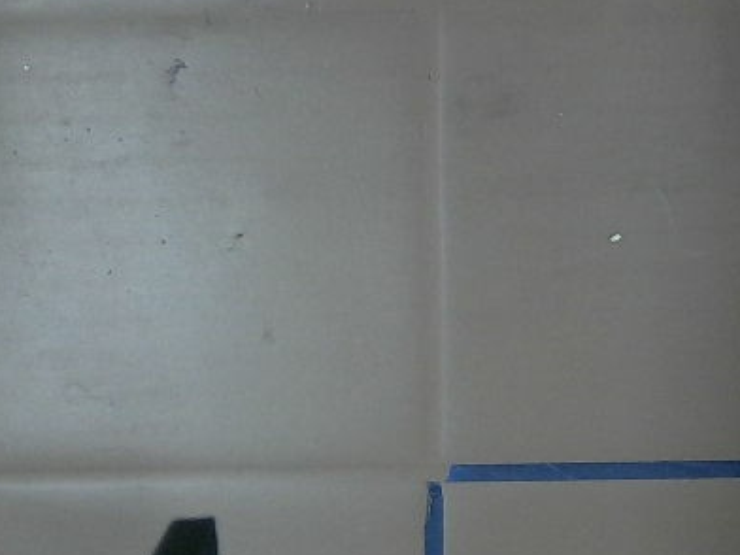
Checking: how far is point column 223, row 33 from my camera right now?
0.389 m
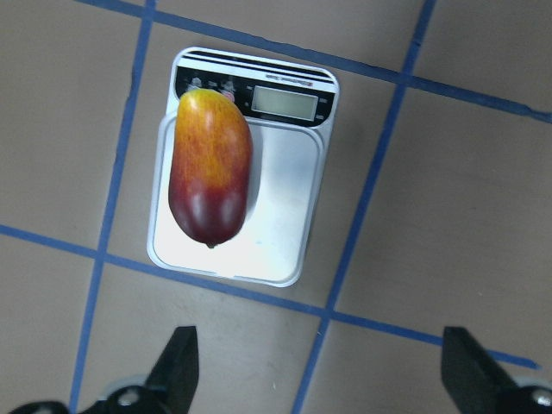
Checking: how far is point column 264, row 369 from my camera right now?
0.436 m
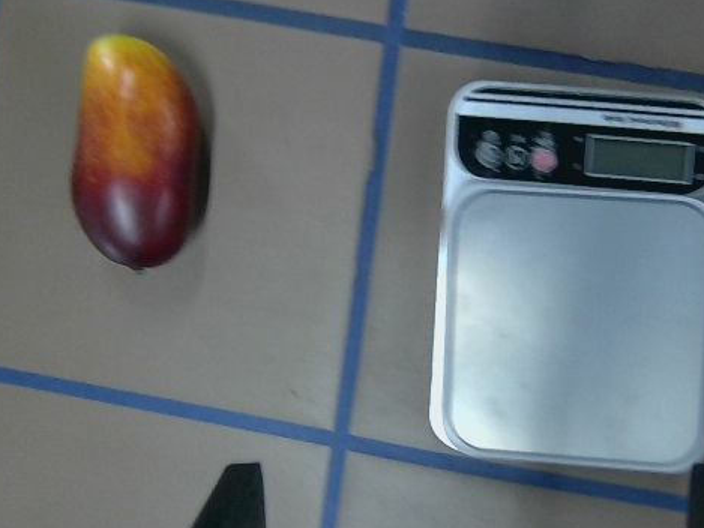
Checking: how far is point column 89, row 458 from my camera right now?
0.464 m
